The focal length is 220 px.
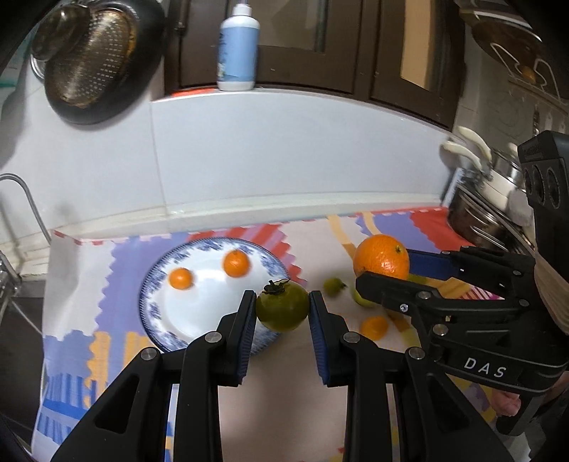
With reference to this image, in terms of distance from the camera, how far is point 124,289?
0.27 metres

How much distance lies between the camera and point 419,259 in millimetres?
143

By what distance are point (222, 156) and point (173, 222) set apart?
0.15 metres

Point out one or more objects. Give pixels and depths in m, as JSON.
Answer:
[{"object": "blue-rimmed white plate", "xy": [210, 245], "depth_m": 0.350}]

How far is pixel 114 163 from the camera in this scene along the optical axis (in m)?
0.27

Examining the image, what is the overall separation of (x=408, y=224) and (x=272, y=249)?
34.0 centimetres

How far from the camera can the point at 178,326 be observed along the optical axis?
23.5 cm

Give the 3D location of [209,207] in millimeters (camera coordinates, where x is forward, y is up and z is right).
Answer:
(375, 60, -130)

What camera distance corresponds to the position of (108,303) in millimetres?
242

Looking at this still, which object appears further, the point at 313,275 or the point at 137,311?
the point at 313,275

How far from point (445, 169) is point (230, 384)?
67.8cm

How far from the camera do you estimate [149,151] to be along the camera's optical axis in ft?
0.92

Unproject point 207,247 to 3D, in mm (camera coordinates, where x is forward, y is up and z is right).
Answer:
(346, -11, -125)

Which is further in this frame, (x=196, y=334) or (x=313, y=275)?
(x=313, y=275)

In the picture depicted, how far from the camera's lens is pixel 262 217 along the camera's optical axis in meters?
0.40

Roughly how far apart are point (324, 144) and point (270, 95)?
130mm

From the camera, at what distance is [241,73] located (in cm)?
25.3

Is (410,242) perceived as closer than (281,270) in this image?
No
